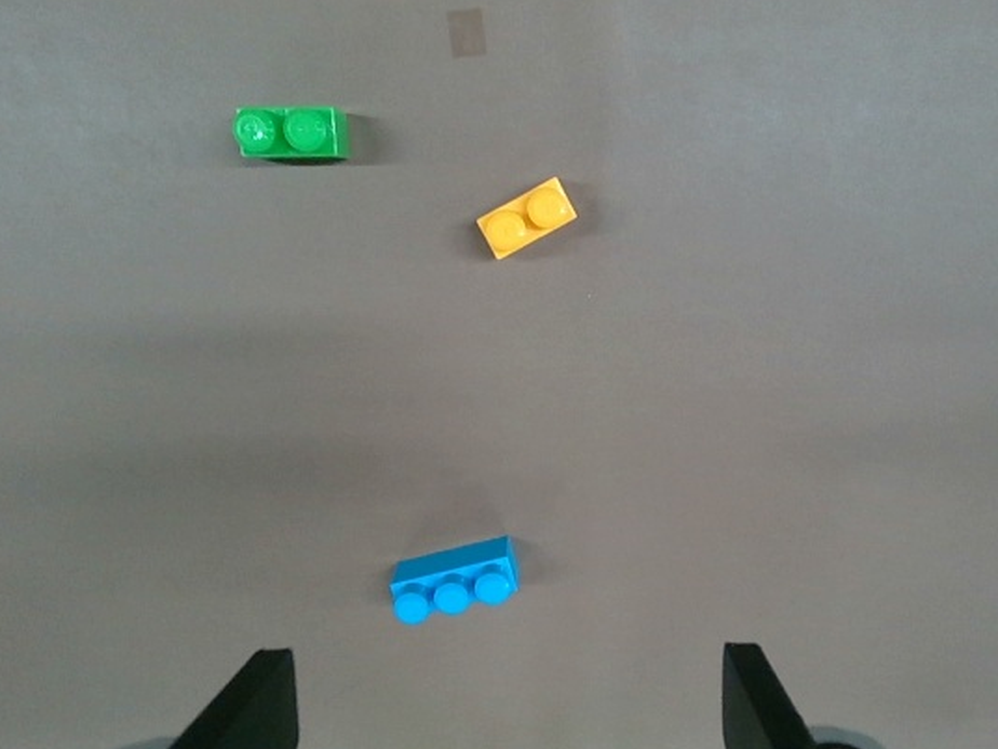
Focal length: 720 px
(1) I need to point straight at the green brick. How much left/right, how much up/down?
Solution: 17.3 cm left, then 19.7 cm up
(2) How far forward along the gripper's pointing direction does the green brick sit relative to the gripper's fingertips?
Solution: 30.6 cm
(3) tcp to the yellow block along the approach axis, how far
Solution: 33.1 cm
